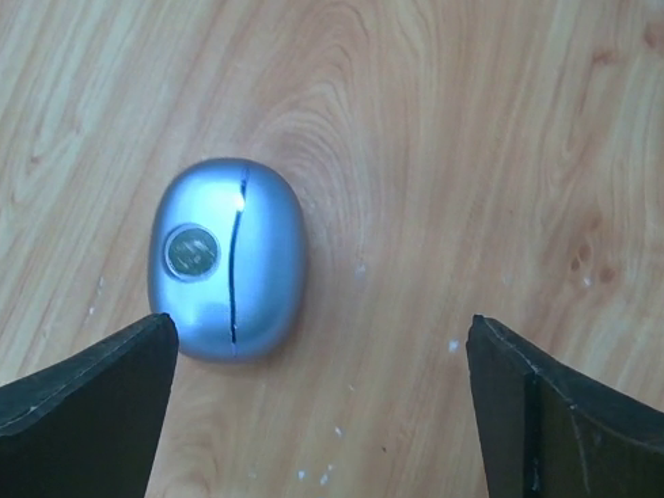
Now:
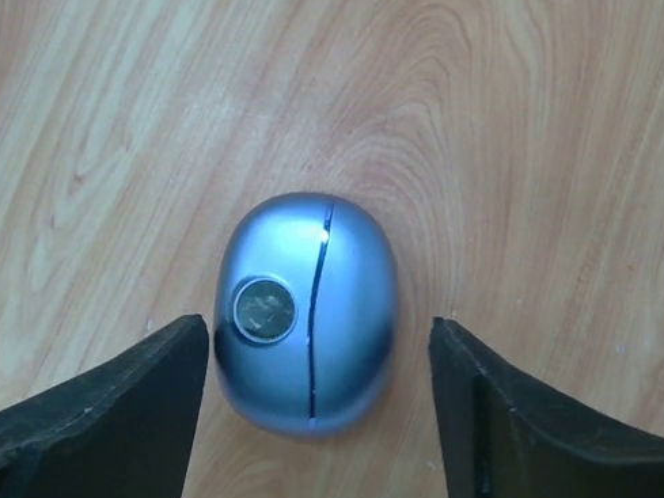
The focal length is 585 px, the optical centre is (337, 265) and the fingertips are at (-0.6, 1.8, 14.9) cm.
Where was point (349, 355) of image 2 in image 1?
[265, 288]
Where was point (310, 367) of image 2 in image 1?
[231, 298]
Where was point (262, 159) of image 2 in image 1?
[195, 135]
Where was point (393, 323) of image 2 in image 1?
[304, 263]
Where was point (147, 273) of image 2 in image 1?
[98, 237]
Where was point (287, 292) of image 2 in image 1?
[211, 237]
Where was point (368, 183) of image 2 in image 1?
[287, 152]
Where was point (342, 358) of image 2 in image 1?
[260, 291]
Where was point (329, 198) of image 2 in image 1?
[246, 162]
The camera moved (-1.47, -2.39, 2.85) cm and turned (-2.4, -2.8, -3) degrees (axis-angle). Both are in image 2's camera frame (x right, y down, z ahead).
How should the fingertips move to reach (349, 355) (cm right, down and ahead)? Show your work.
Match in image 1: (265, 288)
Lens distortion: small
Corrected for the turn = (265, 288) rotated by (2.4, 2.8, 3) degrees = (293, 260)
Parallax in y = 260 − 355 = -95 px
Pixels from centre = 260 − 265 = -5 px
Depth = (focal length × move down − pixels from centre × move ahead) / parallax = (585 × (-2.39) − (-5) × 2.85) / (-95) = (-1398.15 − (-14.25)) / (-95) = -1383.9 / (-95) = 14.6 cm
Right of the camera = (x − centre x) × depth / focal length = (349 − 337) × 14.6 / 585 = 0.3 cm
Down from the camera = (y − centre y) × depth / focal length = (355 − 265) × 14.6 / 585 = 2.2 cm
From the fingertips = (right, down, depth) − fingertips = (0.3, 2.2, 14.6) − (-0.6, 1.8, 14.9) = (0.9, 0.4, -0.3) cm
Between the fingers? yes
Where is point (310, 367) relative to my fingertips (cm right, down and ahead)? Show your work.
Match in image 1: (231, 298)
Lens distortion: small
Corrected for the turn = (231, 298) rotated by (2.4, 2.8, 3) degrees = (259, 269)
Parallax in y = 269 − 367 = -98 px
Pixels from centre = 269 − 265 = 4 px
Depth = (focal length × move down − pixels from centre × move ahead) / parallax = (585 × (-2.39) − 4 × 2.85) / (-98) = (-1398.15 − 11.4) / (-98) = -1409.55 / (-98) = 14.4 cm
Right of the camera = (x − centre x) × depth / focal length = (310 − 337) × 14.4 / 585 = -0.7 cm
Down from the camera = (y − centre y) × depth / focal length = (367 − 265) × 14.4 / 585 = 2.5 cm
From the fingertips = (right, down, depth) − fingertips = (-0.7, 2.5, 14.4) − (-0.6, 1.8, 14.9) = (-0.1, 0.7, -0.5) cm
Between the fingers? yes
